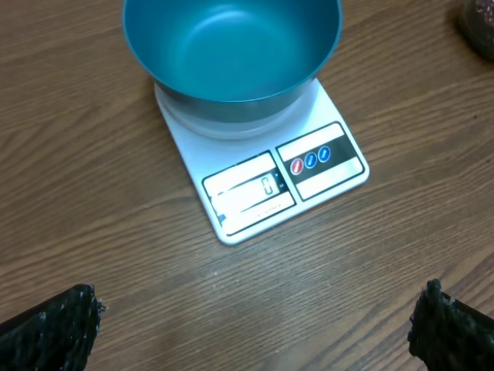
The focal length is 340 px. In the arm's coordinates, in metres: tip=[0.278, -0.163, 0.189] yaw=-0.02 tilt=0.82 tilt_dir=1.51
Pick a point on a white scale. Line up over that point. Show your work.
White scale: at (275, 164)
Going straight down, the gripper lands at: (248, 310)
Offset right in the picture ≈ 0.021 m
Offset up in the picture ≈ 0.124 m
Picture right, in the arm's axes = (cos(yaw), sin(yaw)) = (cos(-0.02), sin(-0.02)) = (1.000, -0.020)
Picture up, in the arm's axes = (-sin(yaw), cos(yaw)) = (0.020, 1.000)
Move = offset right * picture right + offset up * picture up = 0.021 * (1.000, -0.020) + 0.124 * (0.020, 1.000) = (0.023, 0.124) m
New position = tip + move = (0.278, -0.163) + (0.023, 0.124) = (0.301, -0.039) m
Length of the move = sqrt(0.023^2 + 0.124^2) = 0.126 m
Lined up before the move (within 0.02 m)? 0.126 >= 0.02, so no
